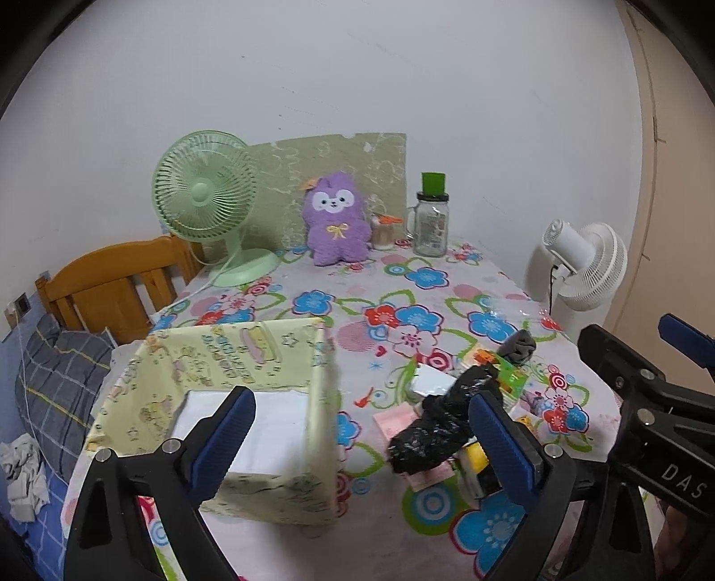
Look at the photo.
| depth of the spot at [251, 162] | 40.2 cm. |
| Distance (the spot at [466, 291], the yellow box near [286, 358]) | 34.2 cm. |
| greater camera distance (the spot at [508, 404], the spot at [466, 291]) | The spot at [466, 291]. |
